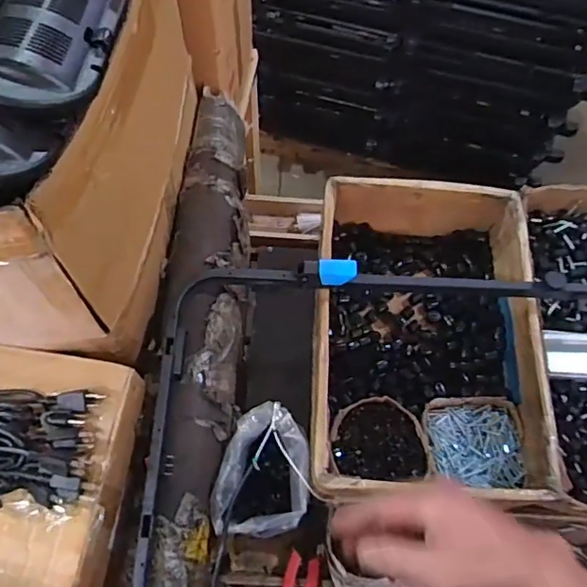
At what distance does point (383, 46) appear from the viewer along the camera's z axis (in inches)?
59.60

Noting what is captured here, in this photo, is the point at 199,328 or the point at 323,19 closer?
the point at 199,328

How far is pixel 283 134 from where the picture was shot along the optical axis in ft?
6.56

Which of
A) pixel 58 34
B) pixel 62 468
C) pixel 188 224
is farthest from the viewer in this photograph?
pixel 188 224

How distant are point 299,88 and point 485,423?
135.3 cm

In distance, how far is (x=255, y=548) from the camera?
87.3 centimetres

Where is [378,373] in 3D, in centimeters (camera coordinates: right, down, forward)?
(14.8, 14.0, 92.8)

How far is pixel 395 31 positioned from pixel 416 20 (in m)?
0.06

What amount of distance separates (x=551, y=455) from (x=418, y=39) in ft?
3.85

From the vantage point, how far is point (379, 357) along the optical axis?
3.156 ft

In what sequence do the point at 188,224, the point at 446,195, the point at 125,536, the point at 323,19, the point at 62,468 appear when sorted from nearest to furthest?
1. the point at 62,468
2. the point at 125,536
3. the point at 188,224
4. the point at 446,195
5. the point at 323,19

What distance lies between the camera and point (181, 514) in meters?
0.69

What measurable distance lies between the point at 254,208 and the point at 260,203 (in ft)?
0.05

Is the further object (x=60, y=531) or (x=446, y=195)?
(x=446, y=195)

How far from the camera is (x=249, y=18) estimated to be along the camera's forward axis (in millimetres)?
1207

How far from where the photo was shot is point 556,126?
1.61 m

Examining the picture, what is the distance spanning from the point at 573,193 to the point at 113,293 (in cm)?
90.9

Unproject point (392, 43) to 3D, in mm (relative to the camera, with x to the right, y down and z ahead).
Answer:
(268, -674, 1477)

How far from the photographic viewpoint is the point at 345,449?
33.23 inches

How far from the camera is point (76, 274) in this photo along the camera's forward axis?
58.6cm

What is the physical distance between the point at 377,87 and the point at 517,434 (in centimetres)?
114.0

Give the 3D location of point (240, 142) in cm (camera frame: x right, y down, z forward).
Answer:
(-9.5, -27.1, 97.8)

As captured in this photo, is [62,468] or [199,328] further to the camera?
[199,328]
